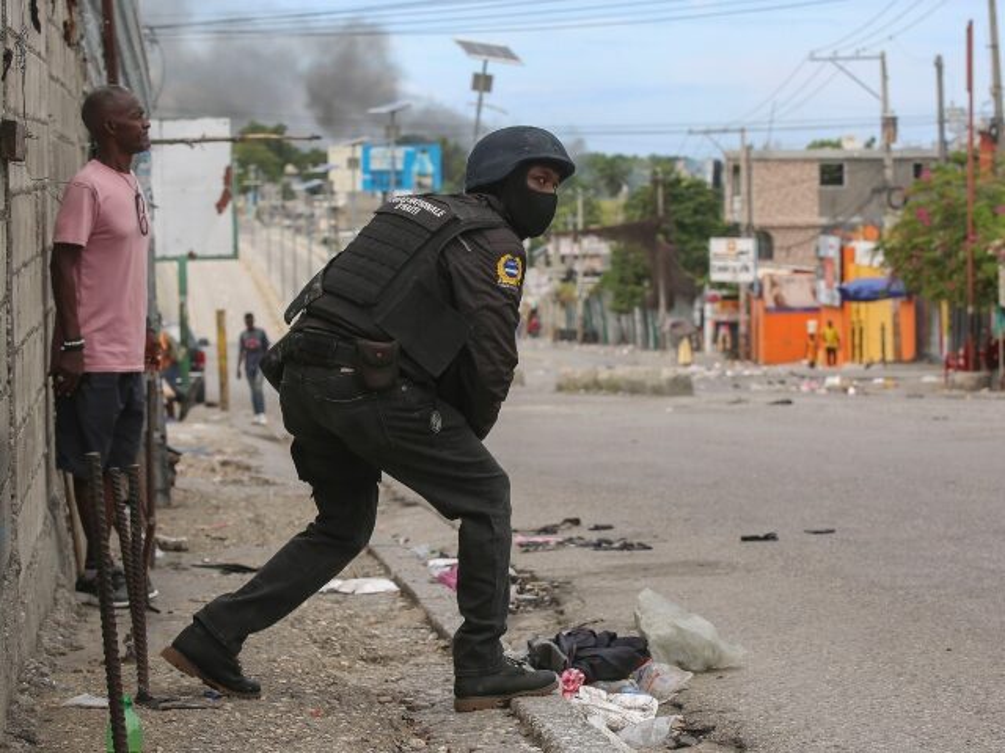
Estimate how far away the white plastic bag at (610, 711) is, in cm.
569.9
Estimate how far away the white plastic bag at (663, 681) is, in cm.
603.5
